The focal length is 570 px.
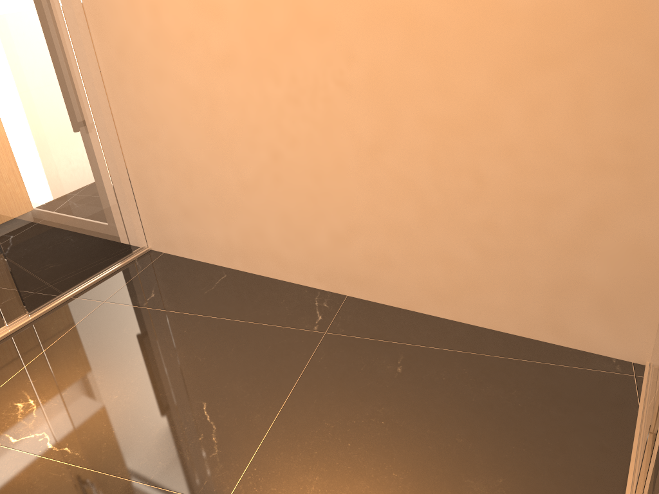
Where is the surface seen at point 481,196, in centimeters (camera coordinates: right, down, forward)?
(64, -21, 239)

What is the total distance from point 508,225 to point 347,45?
101 cm

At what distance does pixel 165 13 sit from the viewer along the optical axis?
281cm

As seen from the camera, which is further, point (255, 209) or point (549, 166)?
point (255, 209)

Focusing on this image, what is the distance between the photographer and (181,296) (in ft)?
10.5

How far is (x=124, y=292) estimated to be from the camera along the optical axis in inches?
129

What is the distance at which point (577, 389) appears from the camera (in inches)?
89.1

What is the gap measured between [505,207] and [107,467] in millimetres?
1855

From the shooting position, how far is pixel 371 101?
8.05 ft

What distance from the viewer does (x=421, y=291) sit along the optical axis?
2.77 m

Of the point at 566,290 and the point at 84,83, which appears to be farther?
the point at 84,83

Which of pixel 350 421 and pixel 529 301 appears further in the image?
pixel 529 301

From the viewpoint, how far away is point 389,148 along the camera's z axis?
2.51 metres

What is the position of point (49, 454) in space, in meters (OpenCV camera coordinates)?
(-1.09, 0.81, 2.22)

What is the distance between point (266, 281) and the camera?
3245 mm

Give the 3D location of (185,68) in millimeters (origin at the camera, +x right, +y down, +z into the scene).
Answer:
(-735, -909, 2905)

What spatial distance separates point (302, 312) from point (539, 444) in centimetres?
131

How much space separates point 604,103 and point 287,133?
139 centimetres

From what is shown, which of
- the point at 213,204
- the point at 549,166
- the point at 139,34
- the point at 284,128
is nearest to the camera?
the point at 549,166

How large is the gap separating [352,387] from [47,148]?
204 cm

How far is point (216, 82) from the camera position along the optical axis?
2.84 metres

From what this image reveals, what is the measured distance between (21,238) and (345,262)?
1.70 metres

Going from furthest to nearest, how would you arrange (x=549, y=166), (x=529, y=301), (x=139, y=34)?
(x=139, y=34) → (x=529, y=301) → (x=549, y=166)
